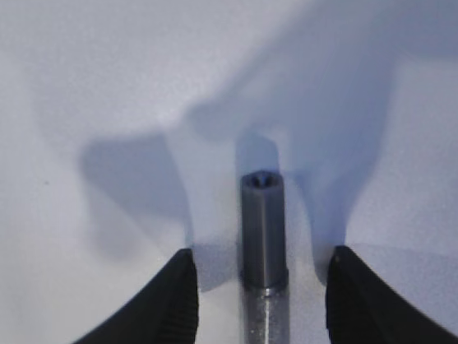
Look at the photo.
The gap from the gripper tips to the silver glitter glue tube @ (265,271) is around 0.01 m.
